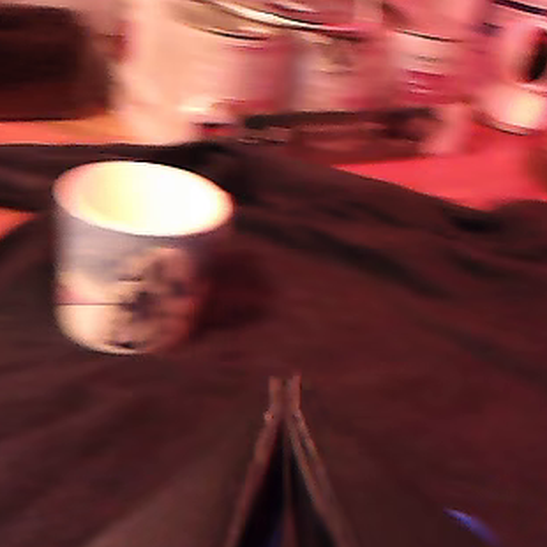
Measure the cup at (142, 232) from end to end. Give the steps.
Real span ≈ 10.8 cm
Edges: (142, 163), (142, 352)
Apparent span = 352 − 163 = 189 px
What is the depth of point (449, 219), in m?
0.596
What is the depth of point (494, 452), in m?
0.410
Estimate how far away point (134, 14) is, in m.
0.681
